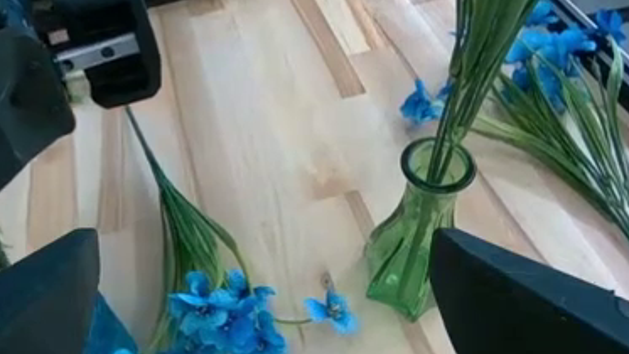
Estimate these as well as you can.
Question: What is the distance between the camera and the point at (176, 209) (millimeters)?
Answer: 401 millimeters

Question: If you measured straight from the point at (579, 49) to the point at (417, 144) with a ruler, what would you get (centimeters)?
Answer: 24.3 centimeters

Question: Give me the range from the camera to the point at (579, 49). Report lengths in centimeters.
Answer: 46.4 centimeters

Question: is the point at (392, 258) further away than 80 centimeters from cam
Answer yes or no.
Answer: no

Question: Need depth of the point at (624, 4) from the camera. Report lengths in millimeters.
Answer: 1915 millimeters

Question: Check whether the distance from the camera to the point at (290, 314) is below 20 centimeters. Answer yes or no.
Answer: no

